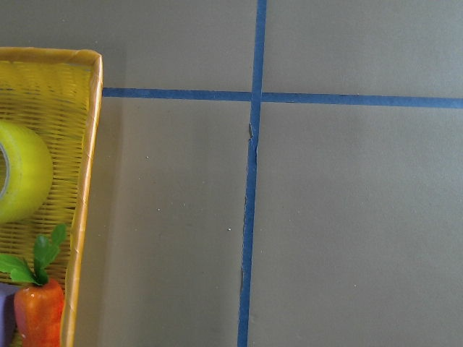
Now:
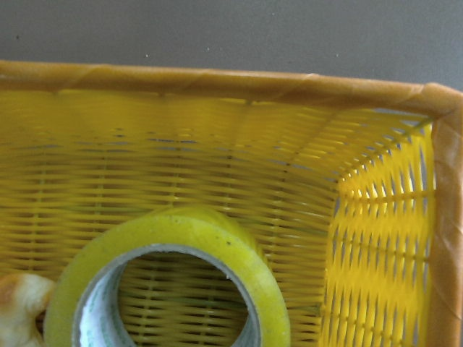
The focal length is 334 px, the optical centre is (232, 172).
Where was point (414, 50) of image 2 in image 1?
[139, 38]
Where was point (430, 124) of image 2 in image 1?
[89, 69]
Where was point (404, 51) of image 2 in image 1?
[134, 39]
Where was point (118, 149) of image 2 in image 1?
out of view
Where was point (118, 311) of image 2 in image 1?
out of view
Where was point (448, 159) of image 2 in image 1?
[92, 84]
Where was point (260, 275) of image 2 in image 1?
[11, 141]
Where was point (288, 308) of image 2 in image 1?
[60, 179]
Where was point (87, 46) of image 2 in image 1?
out of view
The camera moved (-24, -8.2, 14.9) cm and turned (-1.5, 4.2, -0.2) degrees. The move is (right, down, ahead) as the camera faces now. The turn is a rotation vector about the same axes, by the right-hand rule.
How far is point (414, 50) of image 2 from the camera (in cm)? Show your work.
Same point in image 1: (139, 38)
Lens distortion: small
Without the rotation = (139, 38) rotated by (1.5, -4.2, 0.2) degrees = (111, 24)
Parallax in x = 111 − 414 = -303 px
Pixels from centre = 111 − 232 = -121 px
Depth = (focal length × move right − pixels from centre × move ahead) / parallax = (334 × (-24) − (-121) × 14.9) / (-303) = (-8016 − (-1802.9)) / (-303) = -6213.1 / (-303) = 20.5 cm
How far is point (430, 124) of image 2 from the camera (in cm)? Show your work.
Same point in image 1: (89, 69)
Lens distortion: small
Without the rotation = (89, 69) rotated by (1.5, -4.2, 0.2) degrees = (58, 55)
Parallax in x = 58 − 430 = -372 px
Pixels from centre = 58 − 232 = -174 px
Depth = (focal length × move right − pixels from centre × move ahead) / parallax = (334 × (-24) − (-174) × 14.9) / (-372) = (-8016 − (-2592.6)) / (-372) = -5423.4 / (-372) = 14.6 cm
